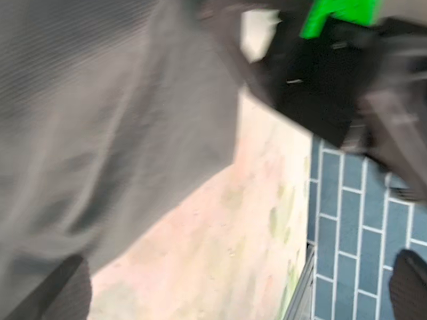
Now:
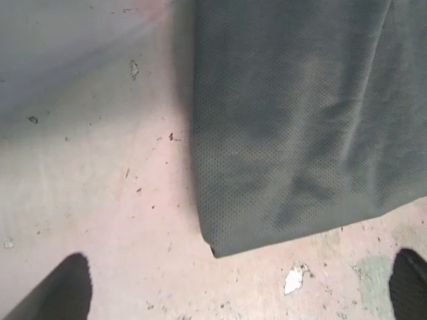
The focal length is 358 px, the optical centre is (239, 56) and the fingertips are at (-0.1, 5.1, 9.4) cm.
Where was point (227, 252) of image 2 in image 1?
out of view
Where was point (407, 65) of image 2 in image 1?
[169, 80]
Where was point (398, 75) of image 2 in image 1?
[159, 93]
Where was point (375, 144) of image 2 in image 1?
[131, 177]
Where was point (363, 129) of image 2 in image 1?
[118, 163]
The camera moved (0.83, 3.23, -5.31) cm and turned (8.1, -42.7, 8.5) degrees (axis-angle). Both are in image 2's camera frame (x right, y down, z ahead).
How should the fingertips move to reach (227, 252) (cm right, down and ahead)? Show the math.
Same point in image 1: out of view, so can't triangulate
Depth: about 17.9 cm
Right of the camera: about -0.6 cm
Down from the camera: about 9.1 cm
Offset = (right, down, depth) - fingertips = (-0.6, 9.1, 17.9) - (-0.1, 5.1, 9.4) = (-0.5, 4.0, 8.5) cm
Between the fingers? no
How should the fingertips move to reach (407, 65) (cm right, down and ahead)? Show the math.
Same point in image 1: (169, 80)
Lens distortion: small
With the camera's turn undone = (169, 80) rotated by (-8.1, 42.7, -8.5) degrees = (471, 131)
Disparity in y = 131 - 65 = 66 px
Pixels from centre = 131 - 56 = 75 px
Depth = (focal length * move down - pixels from centre * move ahead) / disparity = (358 * 3.23 - 75 * (-5.31)) / 66 = (1156.34 - (-398.25)) / 66 = 1554.59 / 66 = 23.6 cm
Right of the camera = (x - centre x) * depth / focal length = (407 - 239) * 23.6 / 358 = 11.1 cm
Down from the camera = (y - centre y) * depth / focal length = (65 - 56) * 23.6 / 358 = 0.6 cm
Offset = (right, down, depth) - fingertips = (11.1, 0.6, 23.6) - (-0.1, 5.1, 9.4) = (11.2, -4.5, 14.2) cm
Between the fingers? no
